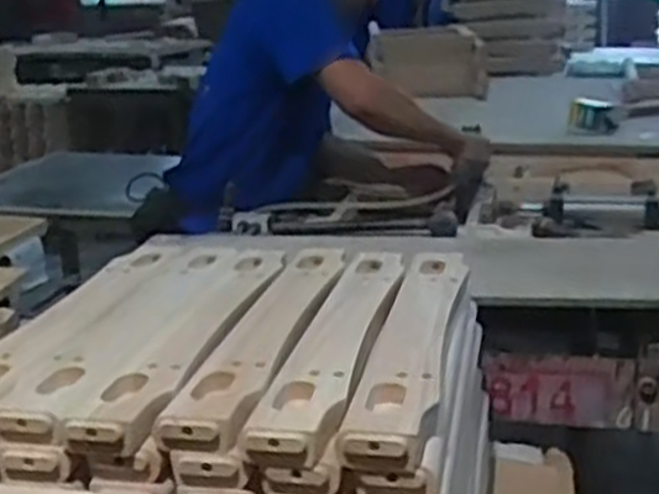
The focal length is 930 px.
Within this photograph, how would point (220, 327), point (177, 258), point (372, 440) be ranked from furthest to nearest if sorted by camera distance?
point (177, 258)
point (220, 327)
point (372, 440)

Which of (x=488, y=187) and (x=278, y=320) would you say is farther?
(x=488, y=187)

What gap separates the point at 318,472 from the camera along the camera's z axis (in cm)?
73.3

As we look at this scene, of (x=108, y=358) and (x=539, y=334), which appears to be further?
(x=539, y=334)

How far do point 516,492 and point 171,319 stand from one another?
0.526 meters

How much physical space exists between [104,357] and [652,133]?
204.2cm

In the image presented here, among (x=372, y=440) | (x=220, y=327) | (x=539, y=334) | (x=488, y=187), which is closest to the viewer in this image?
(x=372, y=440)

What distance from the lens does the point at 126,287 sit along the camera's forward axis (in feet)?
3.599

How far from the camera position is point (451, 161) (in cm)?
206.7

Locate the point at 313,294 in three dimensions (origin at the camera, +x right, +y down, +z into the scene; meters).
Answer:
(-0.019, 0.055, 1.082)

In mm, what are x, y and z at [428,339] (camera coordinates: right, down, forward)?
(97, 90, 913)

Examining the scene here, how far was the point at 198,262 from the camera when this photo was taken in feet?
4.002

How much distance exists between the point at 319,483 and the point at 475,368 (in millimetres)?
567

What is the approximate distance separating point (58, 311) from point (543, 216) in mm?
1414

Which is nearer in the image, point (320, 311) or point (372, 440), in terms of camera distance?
point (372, 440)

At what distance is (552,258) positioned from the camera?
148.4 centimetres

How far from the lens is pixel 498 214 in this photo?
2.196 m

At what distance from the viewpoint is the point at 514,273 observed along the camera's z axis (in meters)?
1.467

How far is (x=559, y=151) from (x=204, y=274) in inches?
57.61

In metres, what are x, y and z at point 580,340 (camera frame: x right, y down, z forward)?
(0.405, 0.150, 1.508)

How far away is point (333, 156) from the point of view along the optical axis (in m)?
2.232

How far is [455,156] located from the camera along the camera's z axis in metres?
2.073

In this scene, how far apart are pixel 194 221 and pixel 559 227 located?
0.818 meters
